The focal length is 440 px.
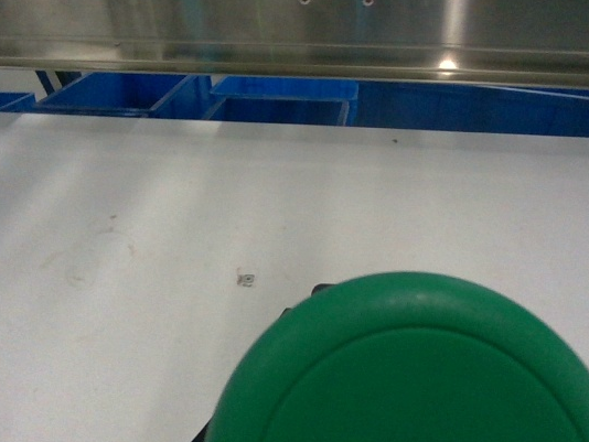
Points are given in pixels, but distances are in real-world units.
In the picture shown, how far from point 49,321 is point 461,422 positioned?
36.2cm

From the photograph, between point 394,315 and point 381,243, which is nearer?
point 394,315

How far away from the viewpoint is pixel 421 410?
0.064 meters

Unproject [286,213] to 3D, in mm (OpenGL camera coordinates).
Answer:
(-7, 8, -420)

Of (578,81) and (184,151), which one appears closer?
(578,81)

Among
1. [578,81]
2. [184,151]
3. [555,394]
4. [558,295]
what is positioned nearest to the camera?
[555,394]

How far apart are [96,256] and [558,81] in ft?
1.476

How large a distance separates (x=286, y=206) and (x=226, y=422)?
36.2cm

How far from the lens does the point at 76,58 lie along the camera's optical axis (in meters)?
0.462

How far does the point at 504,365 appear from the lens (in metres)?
0.063

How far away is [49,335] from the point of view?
34.0 centimetres

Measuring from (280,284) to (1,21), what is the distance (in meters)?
0.381

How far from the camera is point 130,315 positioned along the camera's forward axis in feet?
1.141

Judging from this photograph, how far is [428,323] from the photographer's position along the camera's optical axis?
6.6cm

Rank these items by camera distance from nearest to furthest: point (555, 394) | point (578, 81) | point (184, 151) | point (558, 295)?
point (555, 394) < point (558, 295) < point (578, 81) < point (184, 151)

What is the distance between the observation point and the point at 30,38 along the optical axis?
45.6cm

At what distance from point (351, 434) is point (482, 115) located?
0.773 metres

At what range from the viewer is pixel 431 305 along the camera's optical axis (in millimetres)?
67

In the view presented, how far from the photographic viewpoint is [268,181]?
45.5 cm

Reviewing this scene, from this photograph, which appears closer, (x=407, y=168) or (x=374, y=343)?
(x=374, y=343)

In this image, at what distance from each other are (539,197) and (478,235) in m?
0.087

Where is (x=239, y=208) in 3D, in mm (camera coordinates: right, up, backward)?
(-52, 12, -429)

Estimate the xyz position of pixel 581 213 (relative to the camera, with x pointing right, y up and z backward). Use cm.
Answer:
(26.9, 0.7, -39.4)
